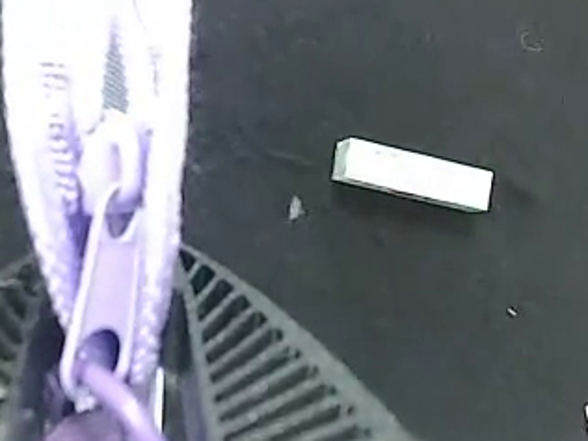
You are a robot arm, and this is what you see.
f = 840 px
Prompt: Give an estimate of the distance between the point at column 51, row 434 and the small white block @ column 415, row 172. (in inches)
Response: 9.4 inches

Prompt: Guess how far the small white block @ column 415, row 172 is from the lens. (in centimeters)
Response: 33.4 centimeters

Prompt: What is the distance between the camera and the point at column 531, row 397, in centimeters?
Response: 35.4 centimeters

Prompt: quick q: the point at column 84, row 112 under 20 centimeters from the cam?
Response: Yes

